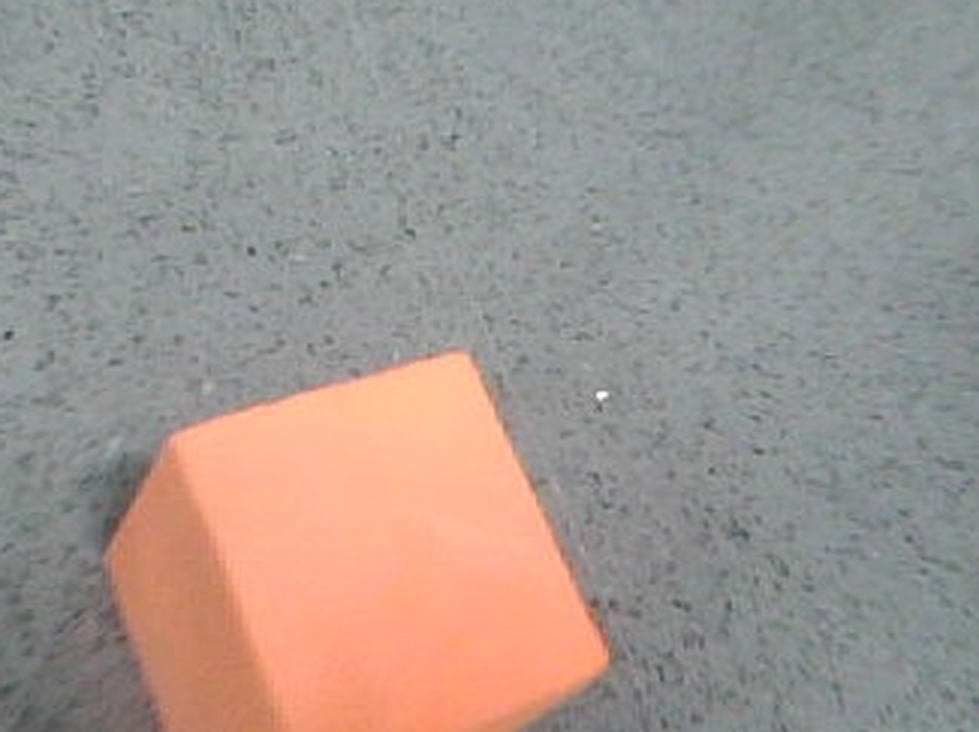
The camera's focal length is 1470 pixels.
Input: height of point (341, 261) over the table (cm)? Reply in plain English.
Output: Its height is 0.0 centimetres.
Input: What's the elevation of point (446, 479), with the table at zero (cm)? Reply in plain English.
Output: Its height is 6.1 centimetres.
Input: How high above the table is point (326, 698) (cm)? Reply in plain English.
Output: Its height is 6.1 centimetres.
